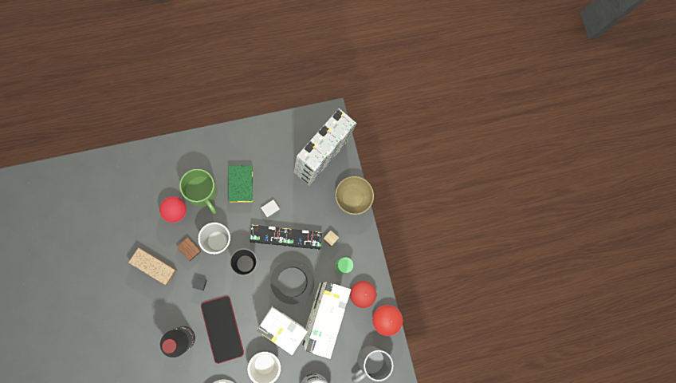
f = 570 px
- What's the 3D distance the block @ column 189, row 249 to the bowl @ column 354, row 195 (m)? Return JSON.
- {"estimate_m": 0.46}
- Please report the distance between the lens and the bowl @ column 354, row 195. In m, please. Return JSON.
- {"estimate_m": 1.55}
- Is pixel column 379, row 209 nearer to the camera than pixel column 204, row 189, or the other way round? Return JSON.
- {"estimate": "pixel column 204, row 189"}
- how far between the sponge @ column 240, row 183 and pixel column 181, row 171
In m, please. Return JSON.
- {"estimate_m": 0.16}
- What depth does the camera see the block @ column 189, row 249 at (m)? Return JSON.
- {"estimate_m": 1.46}
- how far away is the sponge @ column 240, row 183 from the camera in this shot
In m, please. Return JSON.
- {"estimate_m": 1.49}
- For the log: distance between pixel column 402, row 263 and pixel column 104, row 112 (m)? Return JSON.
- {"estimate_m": 1.44}
